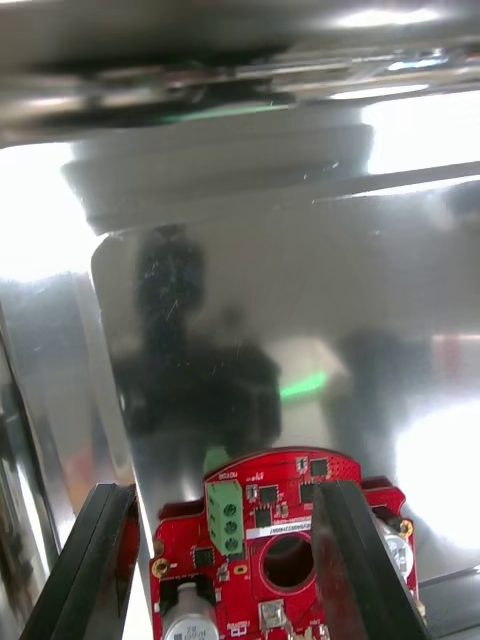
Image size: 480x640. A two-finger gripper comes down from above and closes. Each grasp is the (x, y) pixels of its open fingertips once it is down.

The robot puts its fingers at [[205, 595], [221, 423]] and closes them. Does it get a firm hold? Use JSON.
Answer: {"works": false, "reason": "blocked"}

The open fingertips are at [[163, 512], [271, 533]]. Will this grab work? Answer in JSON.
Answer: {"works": true}

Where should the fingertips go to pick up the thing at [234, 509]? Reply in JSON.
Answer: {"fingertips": [[173, 505], [269, 513]]}

